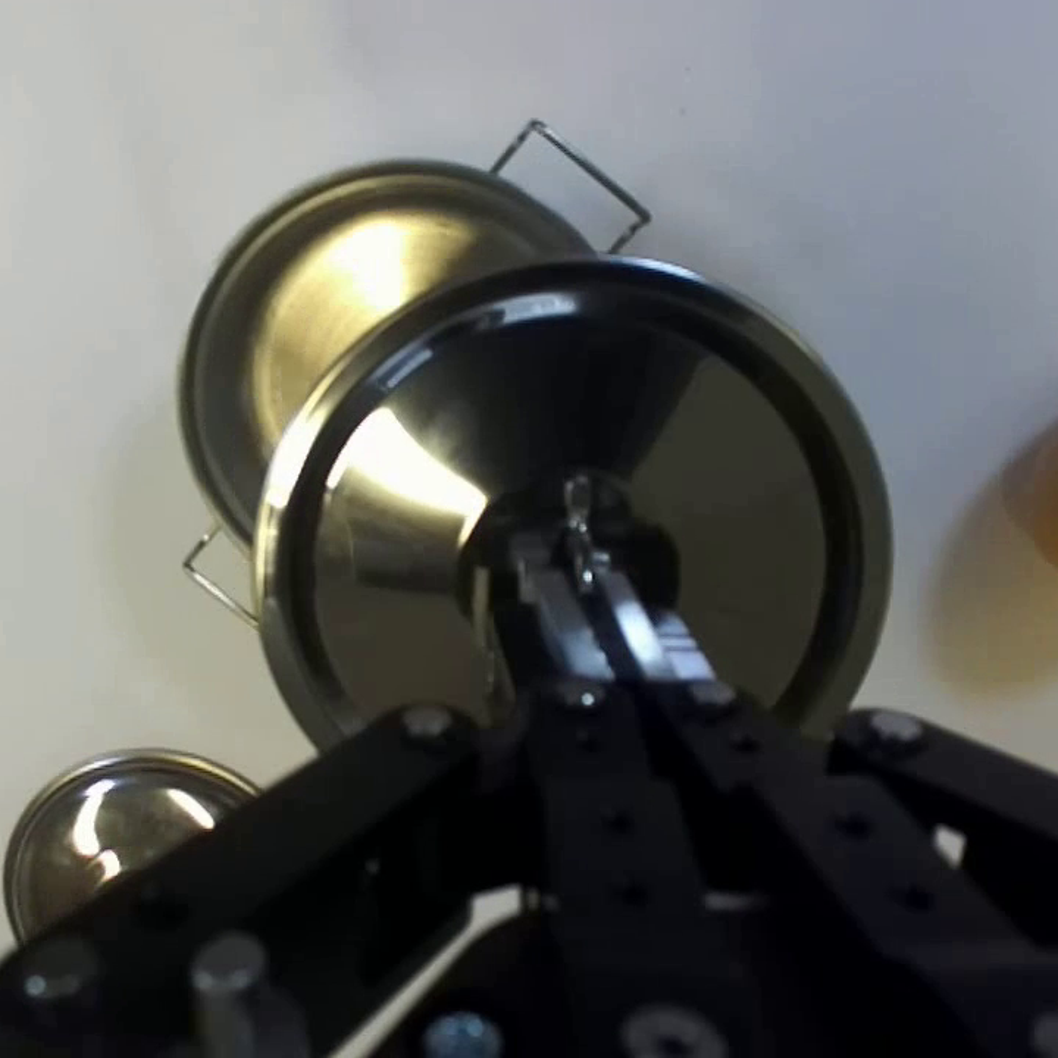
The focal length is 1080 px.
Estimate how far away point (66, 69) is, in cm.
25.8
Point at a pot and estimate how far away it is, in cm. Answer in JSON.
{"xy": [316, 294], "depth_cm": 22.5}
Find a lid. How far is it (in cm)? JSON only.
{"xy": [745, 516], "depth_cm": 18.2}
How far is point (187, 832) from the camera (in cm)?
30.3
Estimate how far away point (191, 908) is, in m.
0.093
